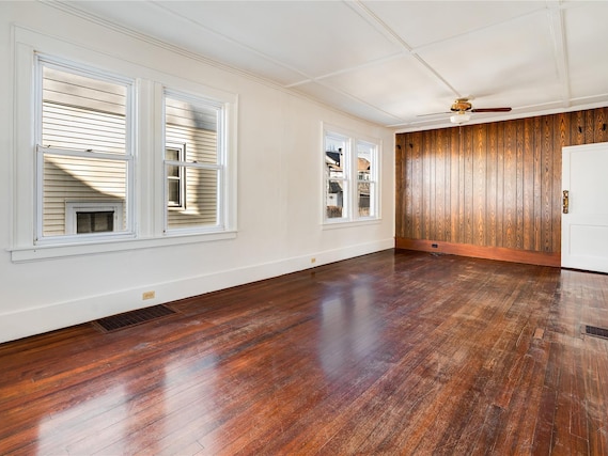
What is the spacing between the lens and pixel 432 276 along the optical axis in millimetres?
5242

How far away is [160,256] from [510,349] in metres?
3.37

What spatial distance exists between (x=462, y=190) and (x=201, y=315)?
6.00 meters

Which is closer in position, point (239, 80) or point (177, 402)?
point (177, 402)

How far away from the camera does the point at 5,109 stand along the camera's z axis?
2.66 meters

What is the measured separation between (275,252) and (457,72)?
3.39 metres

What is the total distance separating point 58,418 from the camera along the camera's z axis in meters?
1.79

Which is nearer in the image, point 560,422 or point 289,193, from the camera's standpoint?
point 560,422

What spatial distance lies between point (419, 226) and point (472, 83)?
3.66 m

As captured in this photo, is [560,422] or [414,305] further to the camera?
[414,305]

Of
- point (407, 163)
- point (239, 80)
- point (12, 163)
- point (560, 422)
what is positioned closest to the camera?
point (560, 422)

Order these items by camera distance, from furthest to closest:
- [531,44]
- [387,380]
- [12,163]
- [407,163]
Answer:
1. [407,163]
2. [531,44]
3. [12,163]
4. [387,380]

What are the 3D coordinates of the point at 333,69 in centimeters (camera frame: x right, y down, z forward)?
(37, -198, 432)

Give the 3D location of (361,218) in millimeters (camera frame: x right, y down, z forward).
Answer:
(1193, -201, 7171)

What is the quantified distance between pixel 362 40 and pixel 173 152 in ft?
7.80

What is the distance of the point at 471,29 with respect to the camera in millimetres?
3304

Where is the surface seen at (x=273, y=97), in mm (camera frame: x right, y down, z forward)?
(-446, -1861, 4903)

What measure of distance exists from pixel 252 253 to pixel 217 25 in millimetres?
2728

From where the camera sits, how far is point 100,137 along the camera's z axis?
3.28 metres

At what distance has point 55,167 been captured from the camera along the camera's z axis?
10.00ft

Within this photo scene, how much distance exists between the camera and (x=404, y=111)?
6260 millimetres

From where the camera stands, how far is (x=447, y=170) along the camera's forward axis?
7.40m

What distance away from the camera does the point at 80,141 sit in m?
3.15
